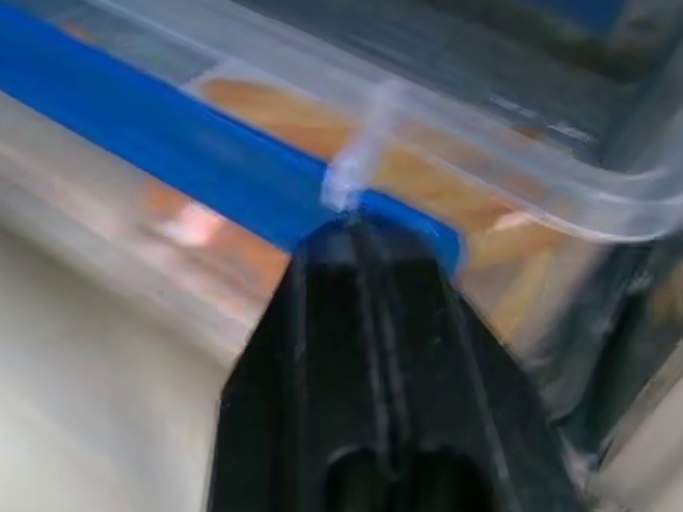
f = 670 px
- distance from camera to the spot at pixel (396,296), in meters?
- 0.071 meters.
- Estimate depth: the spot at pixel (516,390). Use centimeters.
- 6.7 centimeters.
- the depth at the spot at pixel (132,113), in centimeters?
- 12.1 centimeters.
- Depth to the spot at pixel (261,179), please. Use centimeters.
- 11.0 centimeters.
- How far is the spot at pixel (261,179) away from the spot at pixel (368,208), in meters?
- 0.022 meters.
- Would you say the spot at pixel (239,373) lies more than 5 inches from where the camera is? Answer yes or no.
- No.
